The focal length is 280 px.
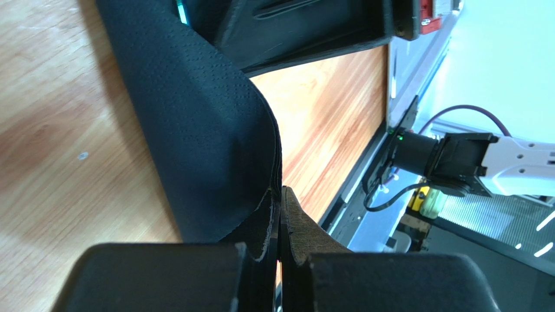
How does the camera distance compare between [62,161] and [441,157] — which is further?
[441,157]

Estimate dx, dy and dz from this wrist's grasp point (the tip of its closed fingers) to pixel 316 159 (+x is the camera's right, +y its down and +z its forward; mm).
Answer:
(35, -18, 123)

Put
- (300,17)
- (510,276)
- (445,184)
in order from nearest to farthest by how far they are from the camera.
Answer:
1. (300,17)
2. (445,184)
3. (510,276)

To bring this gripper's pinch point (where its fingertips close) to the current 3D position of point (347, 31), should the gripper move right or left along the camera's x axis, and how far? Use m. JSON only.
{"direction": "right", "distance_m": 0.029}

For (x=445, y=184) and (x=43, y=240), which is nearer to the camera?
(x=43, y=240)

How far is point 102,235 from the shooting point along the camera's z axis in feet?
0.406

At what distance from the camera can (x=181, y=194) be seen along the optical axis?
0.448ft

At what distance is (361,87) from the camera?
0.986 ft

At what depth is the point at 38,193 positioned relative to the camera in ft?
0.325

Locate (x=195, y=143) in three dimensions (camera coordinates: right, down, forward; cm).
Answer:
(-3.7, -0.7, 12.2)

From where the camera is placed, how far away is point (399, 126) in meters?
0.449

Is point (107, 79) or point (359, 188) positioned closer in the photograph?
point (107, 79)

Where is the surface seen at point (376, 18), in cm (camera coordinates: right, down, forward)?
(3.8, -5.7, 11.3)

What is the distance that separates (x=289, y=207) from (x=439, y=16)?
0.089 metres

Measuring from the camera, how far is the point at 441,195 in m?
3.809

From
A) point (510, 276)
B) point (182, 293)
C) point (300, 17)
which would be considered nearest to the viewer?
point (182, 293)

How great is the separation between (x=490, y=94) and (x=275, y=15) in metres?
0.703

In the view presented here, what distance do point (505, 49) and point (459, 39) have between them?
85mm

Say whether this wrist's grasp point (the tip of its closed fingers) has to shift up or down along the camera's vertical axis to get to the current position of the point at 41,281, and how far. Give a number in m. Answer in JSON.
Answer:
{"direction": "down", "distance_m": 0.030}

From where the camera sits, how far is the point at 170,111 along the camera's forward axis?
0.113 metres

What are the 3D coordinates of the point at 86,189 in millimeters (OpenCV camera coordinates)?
(-78, 12, 111)

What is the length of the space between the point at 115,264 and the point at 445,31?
0.633m

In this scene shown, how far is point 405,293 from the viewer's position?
3.0cm

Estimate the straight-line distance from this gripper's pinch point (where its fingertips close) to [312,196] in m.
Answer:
0.151

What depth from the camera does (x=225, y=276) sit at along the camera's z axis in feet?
0.101

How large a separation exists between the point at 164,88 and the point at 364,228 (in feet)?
1.610

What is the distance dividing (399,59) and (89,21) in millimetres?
349
